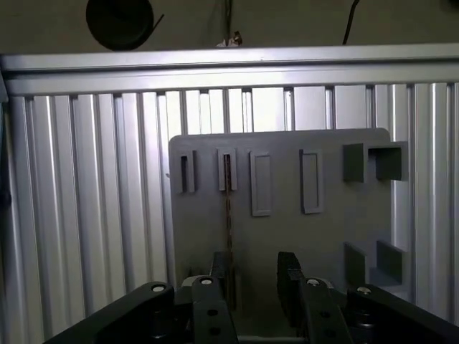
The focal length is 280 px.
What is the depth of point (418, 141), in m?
0.273
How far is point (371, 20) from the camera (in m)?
1.077
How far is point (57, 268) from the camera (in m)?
0.264
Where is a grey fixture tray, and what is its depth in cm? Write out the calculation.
Pixel: (311, 190)
Opposite edges: (174, 237), (390, 229)
Span in pixels = √((390 − 174)² + (237 − 229)²) = 216 px
Actual span ≈ 20.6 cm
Distance = focal length × actual span ÷ span in pixels = 280 × 20.6 ÷ 216 = 26.7 cm
